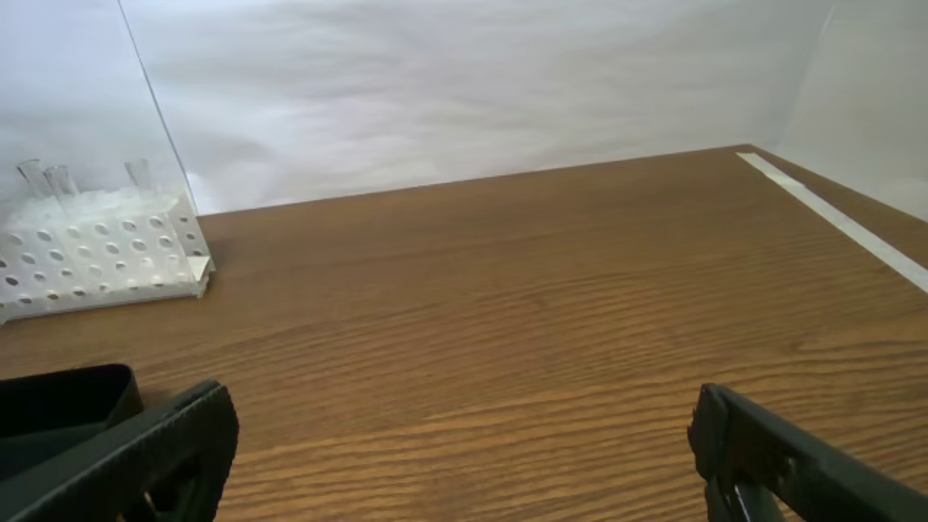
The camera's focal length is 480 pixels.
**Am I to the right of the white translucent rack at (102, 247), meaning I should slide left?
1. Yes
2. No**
1

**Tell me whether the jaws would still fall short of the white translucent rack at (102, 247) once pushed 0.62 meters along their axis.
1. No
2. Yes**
1

